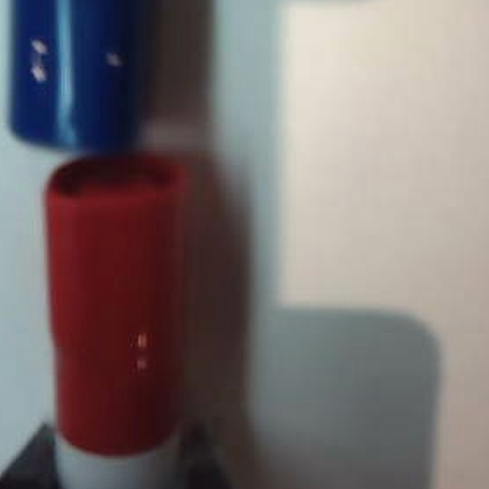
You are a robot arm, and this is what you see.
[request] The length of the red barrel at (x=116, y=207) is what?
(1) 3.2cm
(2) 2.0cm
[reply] 1
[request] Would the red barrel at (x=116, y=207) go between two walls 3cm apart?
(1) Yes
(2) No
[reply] 1
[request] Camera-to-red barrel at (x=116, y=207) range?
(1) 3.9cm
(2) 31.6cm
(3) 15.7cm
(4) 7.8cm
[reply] 4
